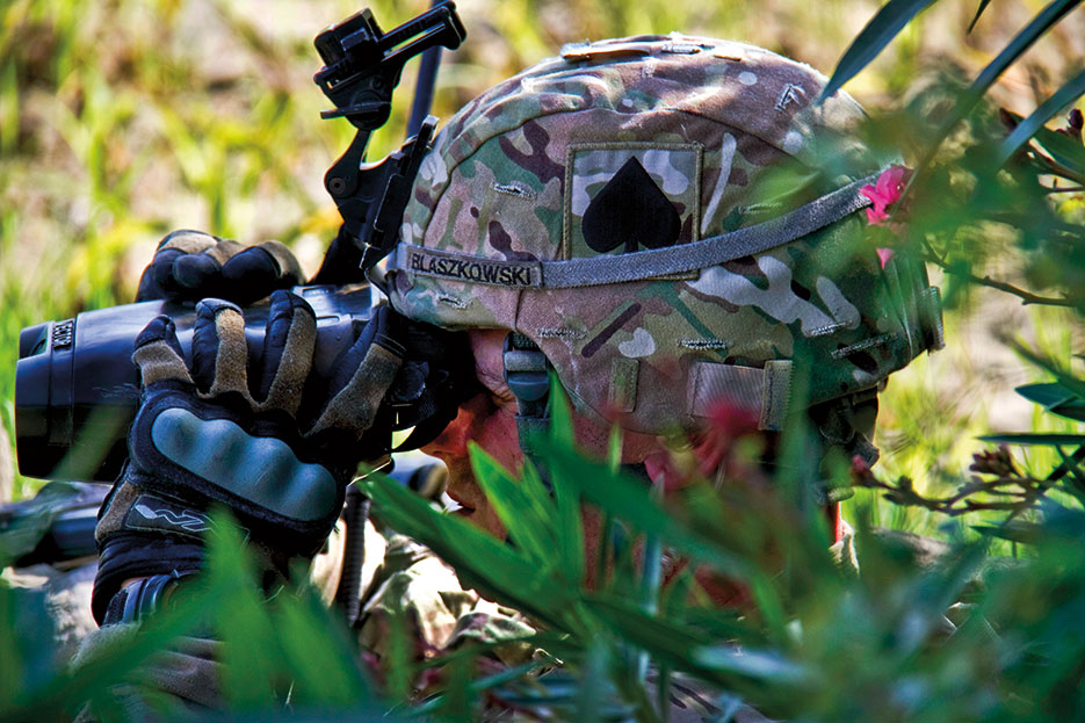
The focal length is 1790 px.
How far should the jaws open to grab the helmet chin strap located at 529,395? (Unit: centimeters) 2.0 cm.
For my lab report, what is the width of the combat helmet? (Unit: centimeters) 22.0 cm.
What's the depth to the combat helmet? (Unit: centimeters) 99.0 cm.
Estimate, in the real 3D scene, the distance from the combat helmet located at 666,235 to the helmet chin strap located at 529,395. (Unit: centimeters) 12.5 cm.
